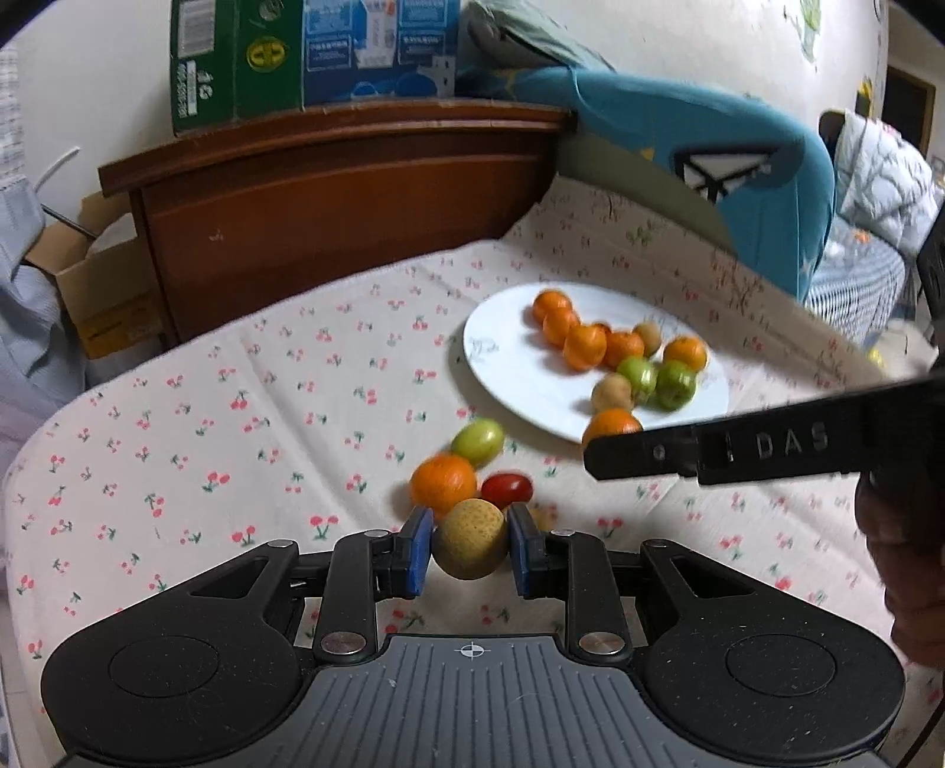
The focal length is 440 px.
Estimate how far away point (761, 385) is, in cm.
32.3
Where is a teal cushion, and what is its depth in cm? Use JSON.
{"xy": [737, 141], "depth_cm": 28.5}
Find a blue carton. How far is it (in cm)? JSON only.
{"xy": [381, 50], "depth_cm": 45.6}
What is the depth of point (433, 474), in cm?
20.9
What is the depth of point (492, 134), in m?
0.41
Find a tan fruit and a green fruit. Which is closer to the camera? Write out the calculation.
Tan fruit: at (471, 546), depth ≈ 13.1 cm
Green fruit: at (478, 441), depth ≈ 23.8 cm
Comparison: 13.1 < 23.8
Closer: tan fruit
